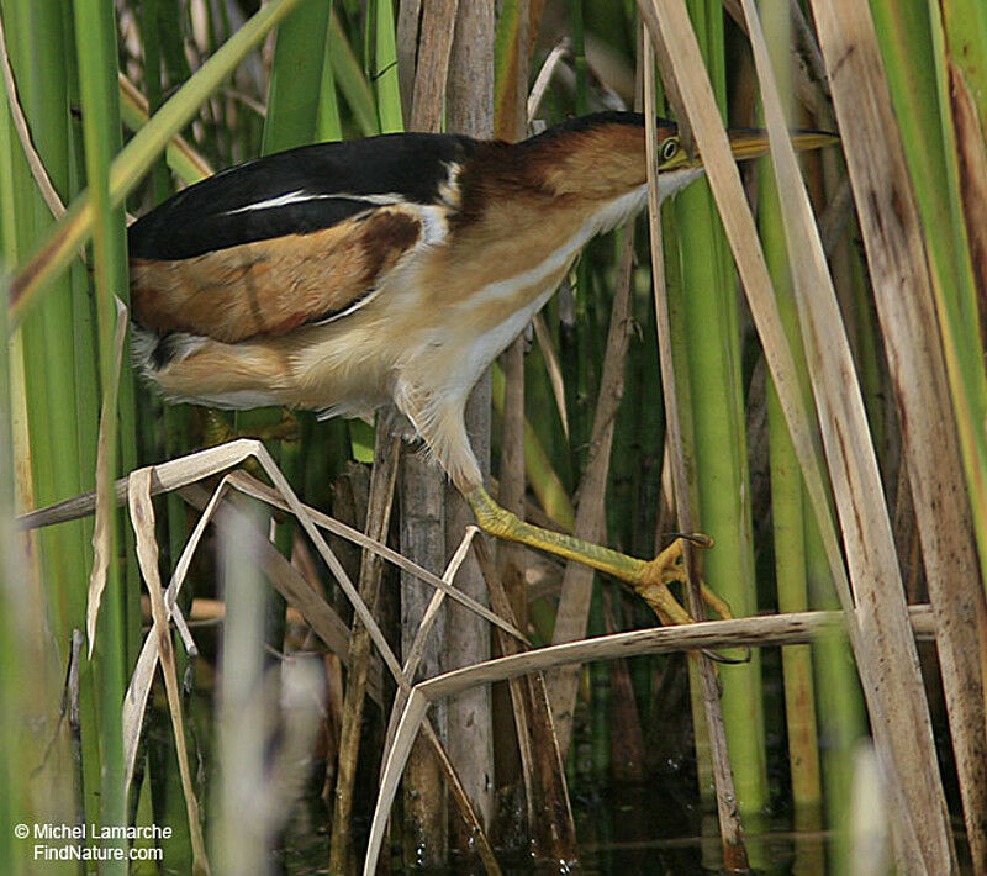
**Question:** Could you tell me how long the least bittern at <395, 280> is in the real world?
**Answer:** 27.0 cm

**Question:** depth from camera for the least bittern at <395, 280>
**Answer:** 77.7 cm

